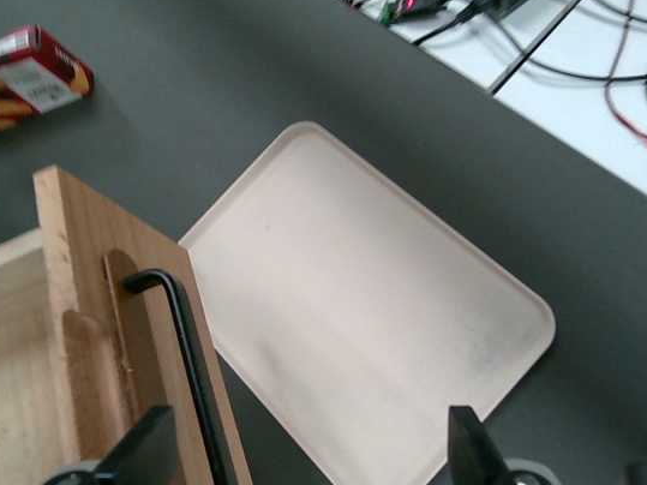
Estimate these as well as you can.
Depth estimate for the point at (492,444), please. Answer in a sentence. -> Looking through the camera, the point at (492,444) is about 4.3 inches away.
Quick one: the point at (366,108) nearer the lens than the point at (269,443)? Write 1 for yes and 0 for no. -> 0
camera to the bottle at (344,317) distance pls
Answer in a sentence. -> I can't see the bottle here.
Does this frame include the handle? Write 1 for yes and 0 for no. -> 1
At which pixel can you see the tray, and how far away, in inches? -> (366,315), 19.0 inches
